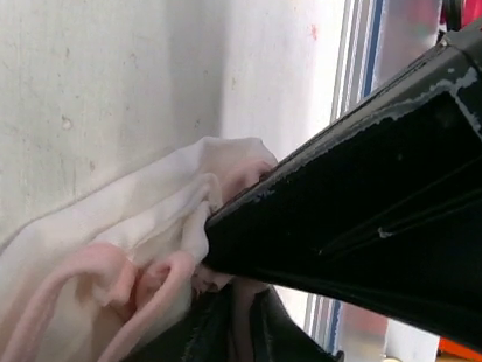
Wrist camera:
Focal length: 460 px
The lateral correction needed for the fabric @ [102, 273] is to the left.
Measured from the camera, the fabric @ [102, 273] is 0.09m away.
